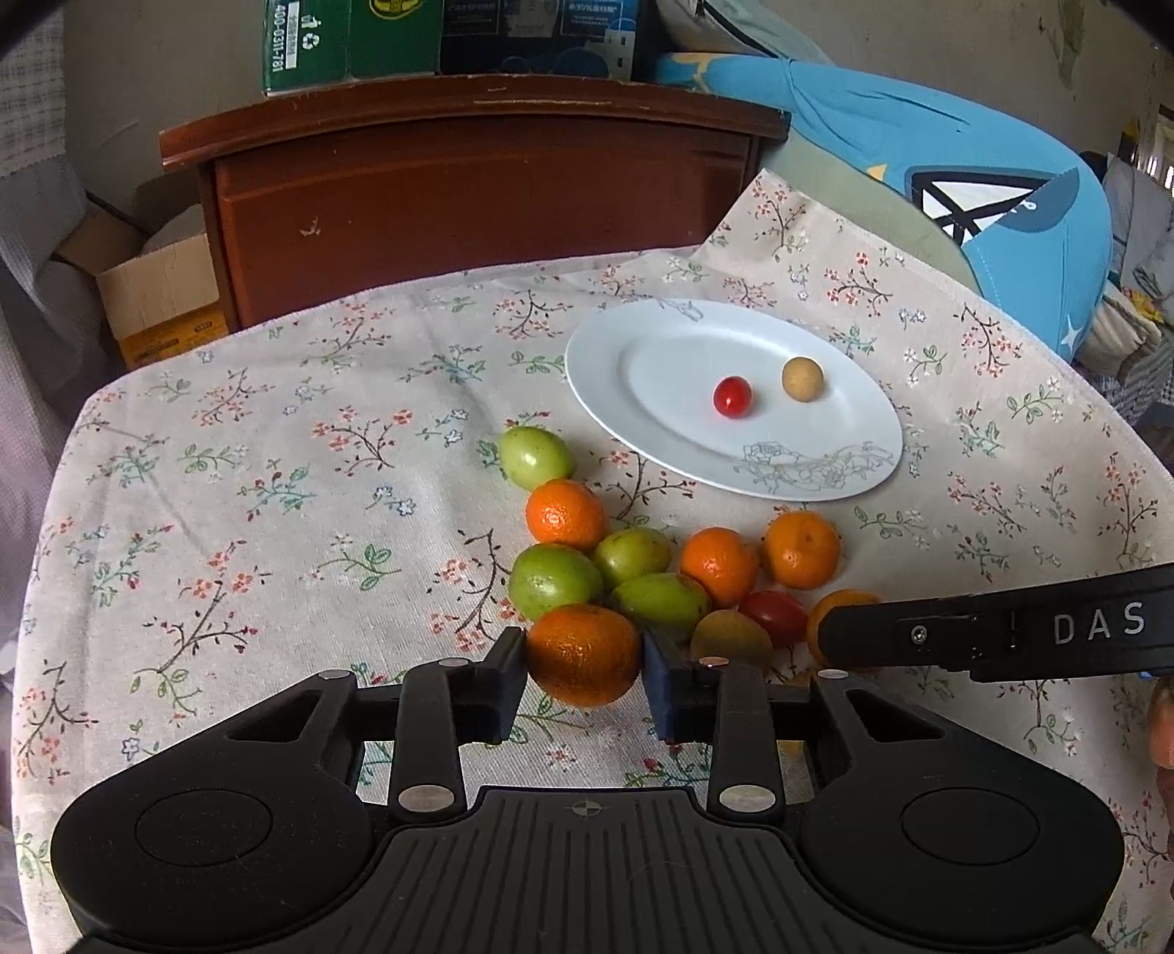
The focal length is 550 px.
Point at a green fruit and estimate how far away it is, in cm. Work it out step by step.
Position in the image: (532, 455)
Edges: (500, 466), (565, 444)
Size in the image = √((565 − 500)² + (466 − 444)²) = 69 px
True size ≈ 3.0 cm
Distance = focal length × true size / size in the image = 550 × 3.0 / 69 = 23.9 cm
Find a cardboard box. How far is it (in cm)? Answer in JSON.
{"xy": [569, 37], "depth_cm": 43.1}
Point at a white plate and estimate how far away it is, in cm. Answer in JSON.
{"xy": [646, 365], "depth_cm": 32.0}
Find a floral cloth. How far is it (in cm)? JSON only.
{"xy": [287, 501], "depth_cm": 22.6}
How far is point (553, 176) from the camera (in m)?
0.36
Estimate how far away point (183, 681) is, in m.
0.16
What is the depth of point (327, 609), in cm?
19.0
